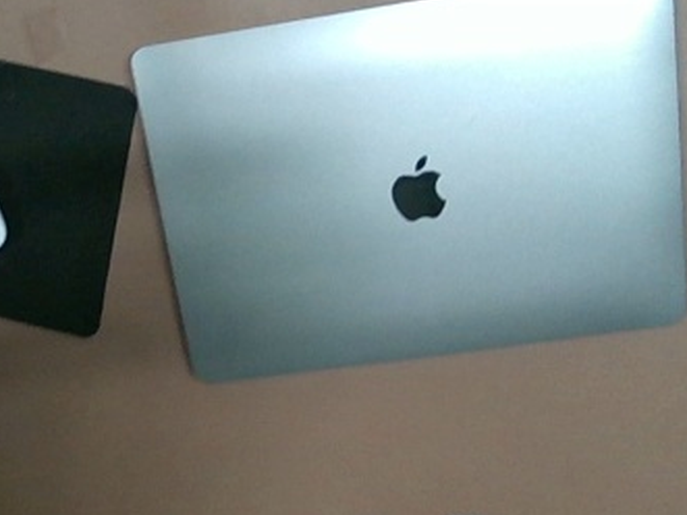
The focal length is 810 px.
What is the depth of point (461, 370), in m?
0.505
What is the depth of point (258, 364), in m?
0.507
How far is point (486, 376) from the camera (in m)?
0.504
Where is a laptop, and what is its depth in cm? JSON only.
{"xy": [436, 175], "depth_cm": 47.0}
